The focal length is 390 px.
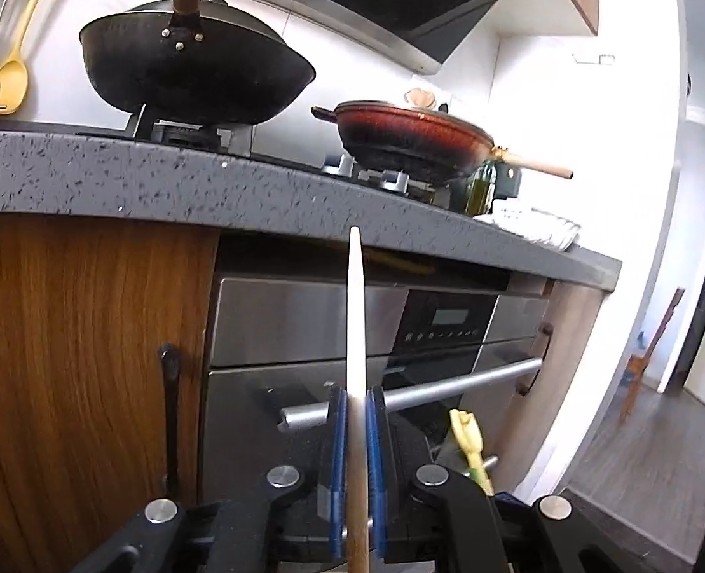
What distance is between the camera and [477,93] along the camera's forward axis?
1175mm

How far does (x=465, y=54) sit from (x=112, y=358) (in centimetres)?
130.0

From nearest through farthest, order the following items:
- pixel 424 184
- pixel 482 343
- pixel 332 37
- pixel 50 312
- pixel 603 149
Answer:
pixel 50 312 → pixel 482 343 → pixel 424 184 → pixel 332 37 → pixel 603 149

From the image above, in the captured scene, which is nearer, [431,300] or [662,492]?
[431,300]

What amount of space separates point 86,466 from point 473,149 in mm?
721

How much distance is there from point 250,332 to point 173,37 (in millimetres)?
319

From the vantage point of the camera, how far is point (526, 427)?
835 millimetres

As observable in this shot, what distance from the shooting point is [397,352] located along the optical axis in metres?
0.424

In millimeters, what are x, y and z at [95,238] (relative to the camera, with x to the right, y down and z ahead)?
(-161, -32, 207)

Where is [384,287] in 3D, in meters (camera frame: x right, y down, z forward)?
(0.031, 0.001, 0.378)

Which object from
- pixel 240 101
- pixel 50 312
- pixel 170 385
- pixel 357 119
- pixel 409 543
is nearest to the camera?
pixel 409 543

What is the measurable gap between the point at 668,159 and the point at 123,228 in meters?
1.174

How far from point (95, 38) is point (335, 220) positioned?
0.391 meters

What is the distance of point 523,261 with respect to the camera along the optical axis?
0.484 meters

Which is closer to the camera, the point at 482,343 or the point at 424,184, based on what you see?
the point at 482,343

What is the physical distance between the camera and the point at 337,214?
28.2 centimetres

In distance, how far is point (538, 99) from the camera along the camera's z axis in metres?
1.066

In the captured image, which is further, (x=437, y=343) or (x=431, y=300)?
(x=437, y=343)

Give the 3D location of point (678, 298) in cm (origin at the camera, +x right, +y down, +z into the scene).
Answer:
(186.9, 4.0, 166.7)

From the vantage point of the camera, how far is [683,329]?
2.459 meters

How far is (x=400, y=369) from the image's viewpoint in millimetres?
436

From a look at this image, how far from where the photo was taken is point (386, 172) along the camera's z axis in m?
0.694

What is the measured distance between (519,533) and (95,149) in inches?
9.34
